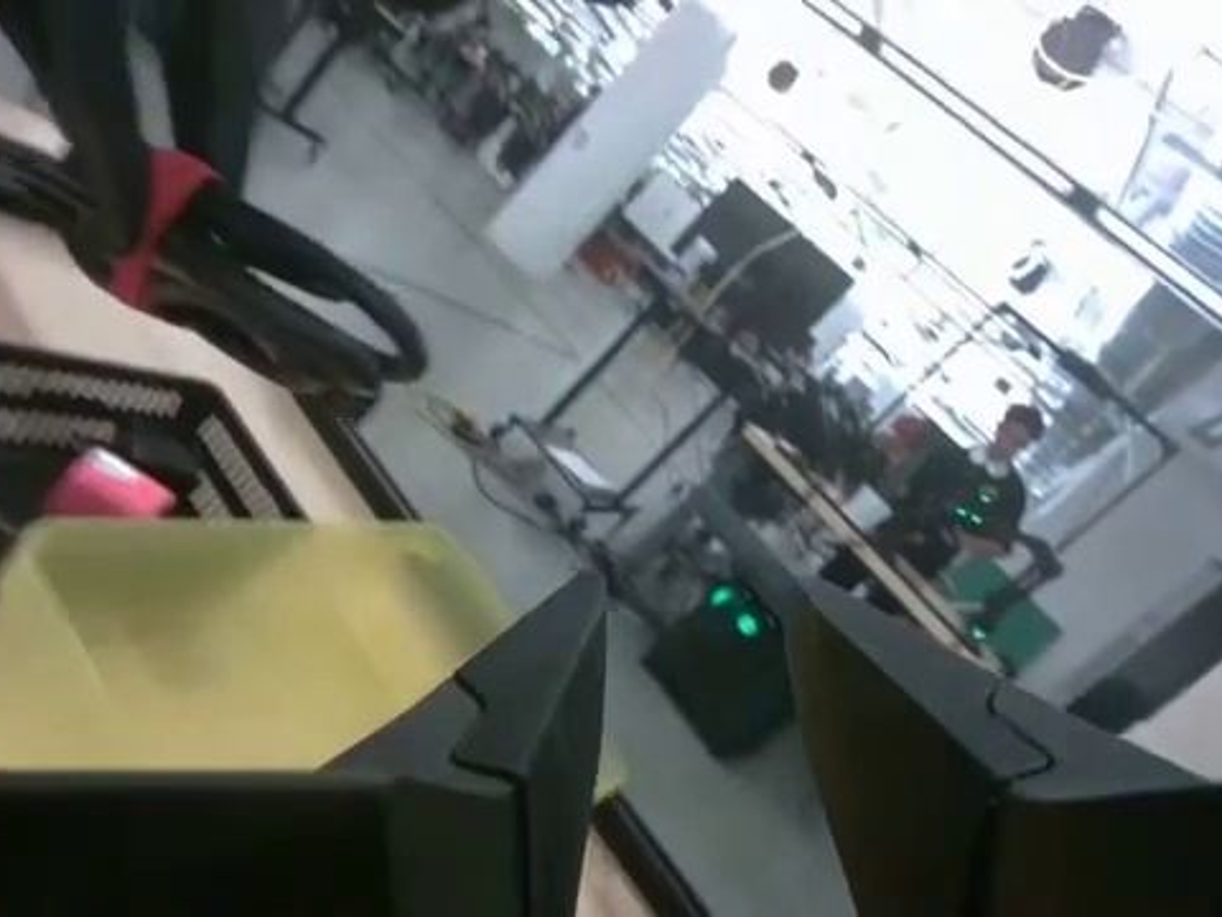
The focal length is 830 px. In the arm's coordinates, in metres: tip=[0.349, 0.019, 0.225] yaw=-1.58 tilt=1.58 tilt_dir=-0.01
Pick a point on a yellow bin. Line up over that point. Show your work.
Yellow bin: at (202, 645)
Spot straight below the gripper: below the image
Offset right in the image ≈ -0.037 m
Offset up in the image ≈ 0.238 m
Image right, in the arm's axes = (cos(yaw), sin(yaw)) = (cos(-1.58), sin(-1.58)) = (-0.009, -1.000)
Image up, in the arm's axes = (-sin(yaw), cos(yaw)) = (1.000, -0.009)
Move = offset right × image right + offset up × image up = -0.037 × (-0.009, -1.000) + 0.238 × (1.000, -0.009) = (0.238, 0.035) m
Target = tip + move = (0.349, 0.019) + (0.238, 0.035) = (0.587, 0.054) m
Distance to move = √(0.238² + 0.035²) = 0.241 m
Lined up before moving (within 0.02 m)? 0.241 ≥ 0.02, so no
